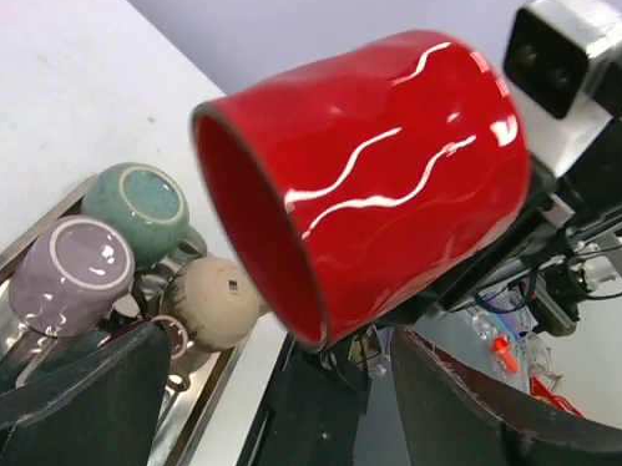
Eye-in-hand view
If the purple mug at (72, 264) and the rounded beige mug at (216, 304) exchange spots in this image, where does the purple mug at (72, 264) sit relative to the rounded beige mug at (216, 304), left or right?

right

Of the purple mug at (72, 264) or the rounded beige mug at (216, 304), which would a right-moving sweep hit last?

the rounded beige mug

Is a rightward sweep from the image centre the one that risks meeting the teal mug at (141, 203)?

no

